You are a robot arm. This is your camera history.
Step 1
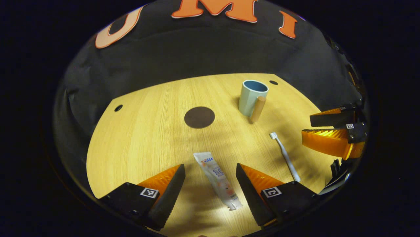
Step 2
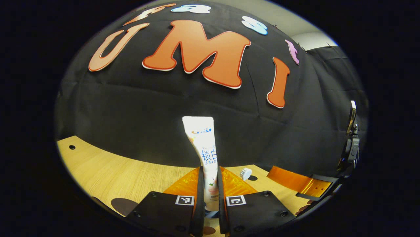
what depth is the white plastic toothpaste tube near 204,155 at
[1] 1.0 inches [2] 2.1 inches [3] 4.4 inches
3
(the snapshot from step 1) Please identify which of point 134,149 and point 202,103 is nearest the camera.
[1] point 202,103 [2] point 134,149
2
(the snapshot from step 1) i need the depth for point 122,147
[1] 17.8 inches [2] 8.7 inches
2
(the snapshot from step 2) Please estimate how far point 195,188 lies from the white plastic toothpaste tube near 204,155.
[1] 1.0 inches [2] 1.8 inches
2
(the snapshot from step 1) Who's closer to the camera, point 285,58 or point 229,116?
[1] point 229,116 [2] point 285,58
1
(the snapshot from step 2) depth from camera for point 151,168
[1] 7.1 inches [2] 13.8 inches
2
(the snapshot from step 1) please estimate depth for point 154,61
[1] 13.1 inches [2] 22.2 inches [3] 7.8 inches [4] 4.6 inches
1
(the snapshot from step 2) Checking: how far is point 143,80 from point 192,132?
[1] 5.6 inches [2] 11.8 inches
2
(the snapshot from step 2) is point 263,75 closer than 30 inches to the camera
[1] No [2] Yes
2
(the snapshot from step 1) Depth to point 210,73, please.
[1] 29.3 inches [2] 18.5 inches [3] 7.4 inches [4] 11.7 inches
2
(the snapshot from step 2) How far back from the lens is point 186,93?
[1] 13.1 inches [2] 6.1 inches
1
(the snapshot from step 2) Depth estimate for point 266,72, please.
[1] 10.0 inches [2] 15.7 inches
2
